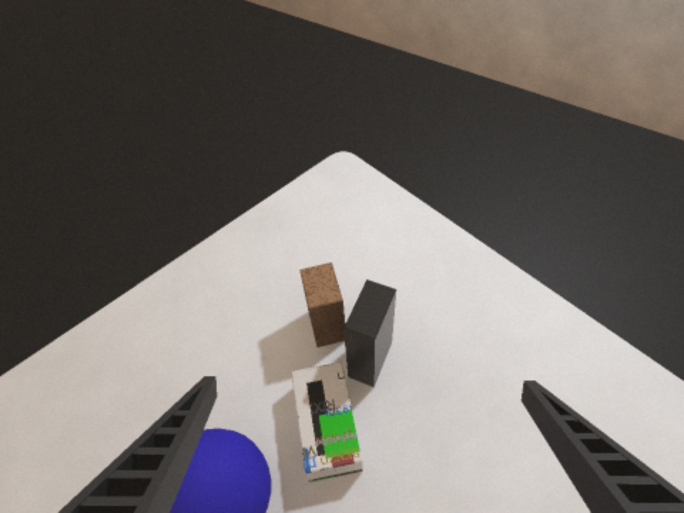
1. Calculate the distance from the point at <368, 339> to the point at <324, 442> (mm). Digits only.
71
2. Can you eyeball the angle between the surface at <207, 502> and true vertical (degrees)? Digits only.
67
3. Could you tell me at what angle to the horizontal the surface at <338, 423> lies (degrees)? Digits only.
0
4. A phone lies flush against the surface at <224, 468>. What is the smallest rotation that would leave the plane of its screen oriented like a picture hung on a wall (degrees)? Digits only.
64
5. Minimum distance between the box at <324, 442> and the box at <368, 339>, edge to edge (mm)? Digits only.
3
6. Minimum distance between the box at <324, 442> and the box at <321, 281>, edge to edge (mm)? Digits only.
26
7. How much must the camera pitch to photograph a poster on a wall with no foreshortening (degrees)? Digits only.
54
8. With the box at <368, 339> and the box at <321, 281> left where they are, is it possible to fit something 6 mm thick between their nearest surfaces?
yes
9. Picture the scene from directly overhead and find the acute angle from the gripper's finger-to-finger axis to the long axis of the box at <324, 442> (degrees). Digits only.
79
